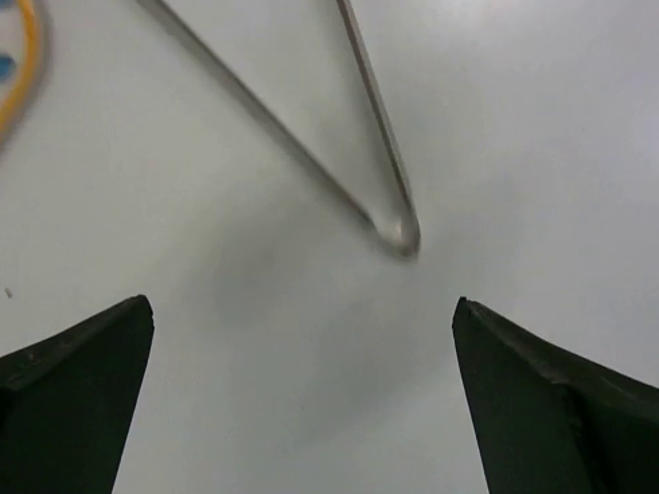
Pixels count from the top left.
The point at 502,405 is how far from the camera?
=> Around 11.2cm.
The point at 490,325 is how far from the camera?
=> Around 12.2cm.
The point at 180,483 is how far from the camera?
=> Around 34.5cm.
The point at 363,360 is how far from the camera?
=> Around 28.5cm.
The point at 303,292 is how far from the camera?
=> Around 27.7cm.
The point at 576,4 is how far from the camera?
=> Around 20.8cm.
